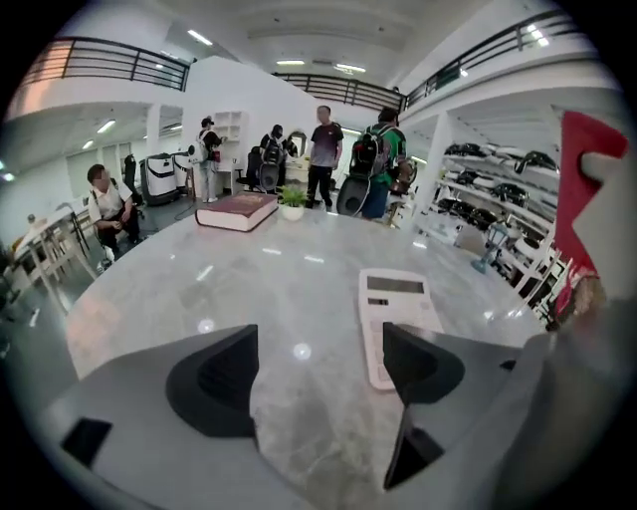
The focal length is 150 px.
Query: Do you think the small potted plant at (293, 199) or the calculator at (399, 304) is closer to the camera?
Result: The calculator.
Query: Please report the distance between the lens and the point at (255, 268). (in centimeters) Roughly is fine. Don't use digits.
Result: Twenty-four centimetres.
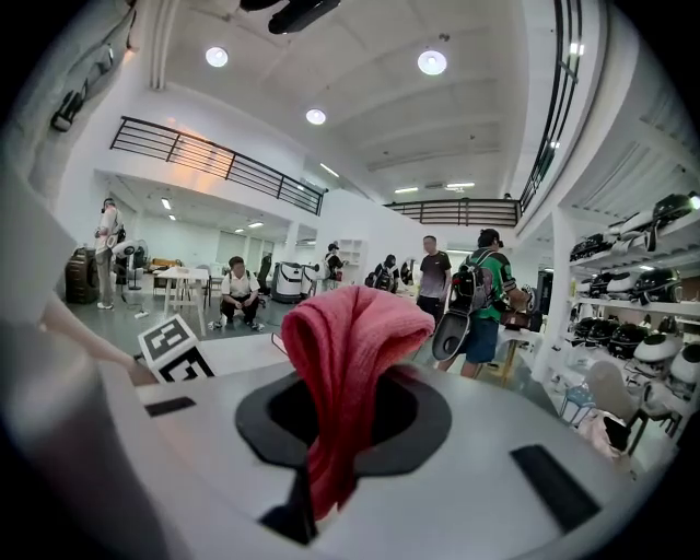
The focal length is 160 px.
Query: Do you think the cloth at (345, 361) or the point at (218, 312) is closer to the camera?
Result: The cloth at (345, 361).
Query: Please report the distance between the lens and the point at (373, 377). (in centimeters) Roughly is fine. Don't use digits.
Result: Seven centimetres.
